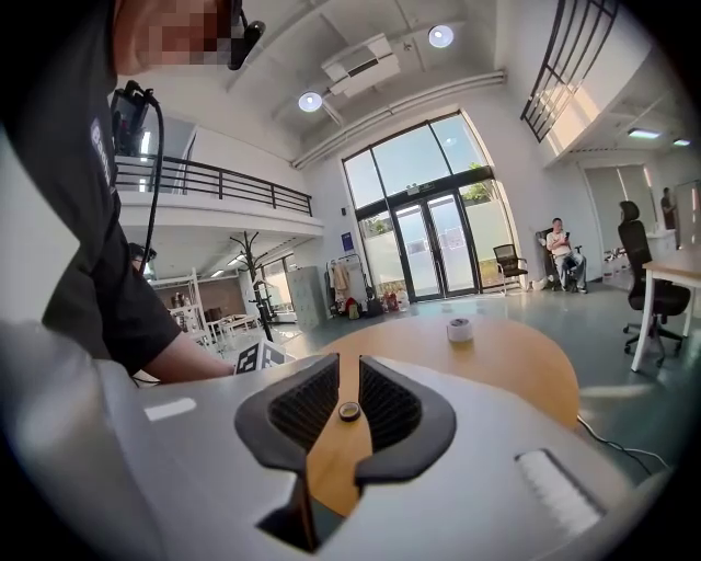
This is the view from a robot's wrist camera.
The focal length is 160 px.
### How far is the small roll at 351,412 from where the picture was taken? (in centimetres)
36

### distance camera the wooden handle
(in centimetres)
No wooden handle visible.

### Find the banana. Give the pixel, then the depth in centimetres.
Banana not visible.

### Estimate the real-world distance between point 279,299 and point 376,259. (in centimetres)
419

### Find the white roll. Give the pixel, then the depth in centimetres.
461,328, 58 centimeters

